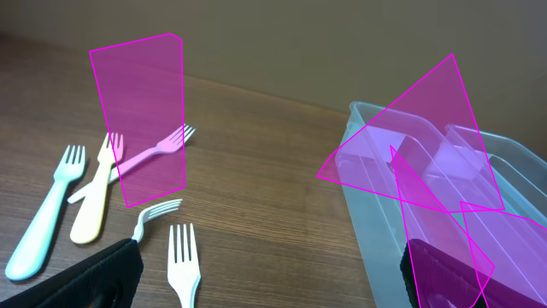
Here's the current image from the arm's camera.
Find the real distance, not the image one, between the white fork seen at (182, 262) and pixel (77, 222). about 10.3 cm
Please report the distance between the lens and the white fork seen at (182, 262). about 24.9 cm
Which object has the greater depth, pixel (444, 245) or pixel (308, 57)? pixel (308, 57)
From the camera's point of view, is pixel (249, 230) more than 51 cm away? no
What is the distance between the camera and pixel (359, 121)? about 36.4 cm
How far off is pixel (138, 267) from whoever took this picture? about 9.5 cm
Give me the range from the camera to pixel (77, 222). about 25.0 cm
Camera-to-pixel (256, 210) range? about 32.4 cm
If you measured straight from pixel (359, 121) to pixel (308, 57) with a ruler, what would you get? about 25.3 cm
